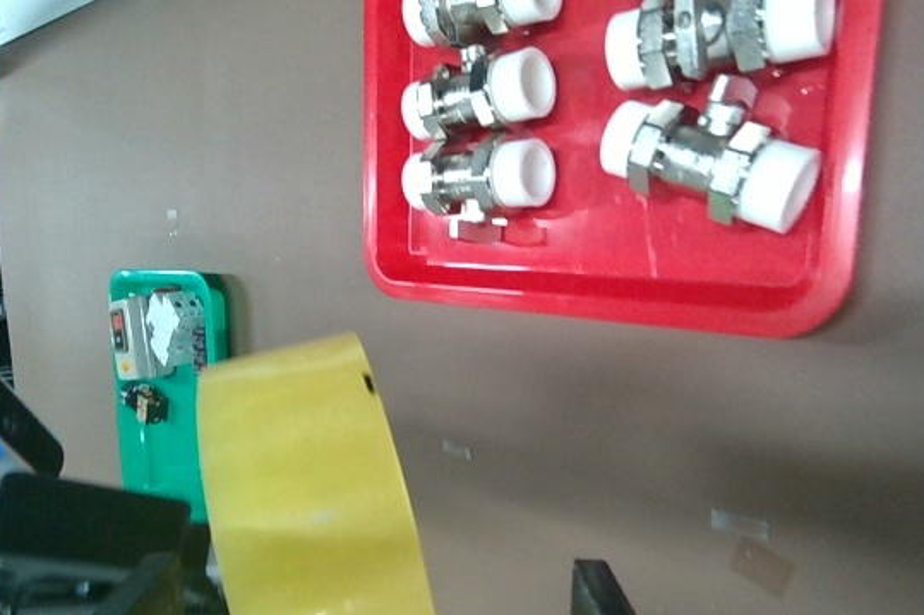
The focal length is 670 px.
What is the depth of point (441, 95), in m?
0.424
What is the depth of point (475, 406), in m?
0.495
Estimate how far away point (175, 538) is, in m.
0.211
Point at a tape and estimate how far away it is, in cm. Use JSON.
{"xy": [318, 552], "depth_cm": 16.1}
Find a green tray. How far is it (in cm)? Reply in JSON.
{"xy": [158, 453], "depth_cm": 86.0}
